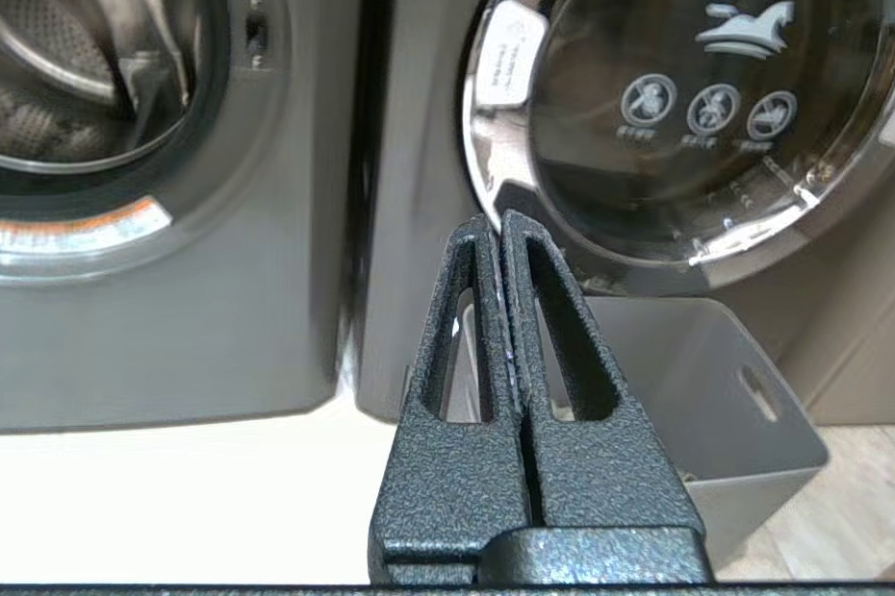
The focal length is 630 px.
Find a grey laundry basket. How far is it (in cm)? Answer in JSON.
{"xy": [744, 445], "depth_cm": 80.9}
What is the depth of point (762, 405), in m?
0.784
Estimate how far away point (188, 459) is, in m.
0.887
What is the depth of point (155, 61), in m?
1.117
